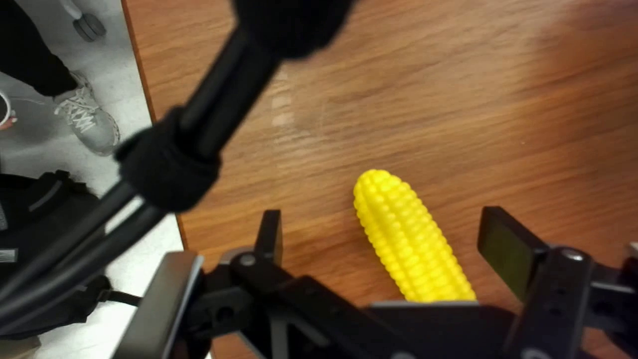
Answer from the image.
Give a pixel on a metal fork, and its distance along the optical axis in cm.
metal fork not found
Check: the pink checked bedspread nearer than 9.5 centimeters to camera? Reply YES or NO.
no pink checked bedspread in view
Find a yellow toy corn cob. Give the pixel, then the depth in cm.
[410, 239], 15.6 centimeters
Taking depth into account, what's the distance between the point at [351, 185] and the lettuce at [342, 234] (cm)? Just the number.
no lettuce in view
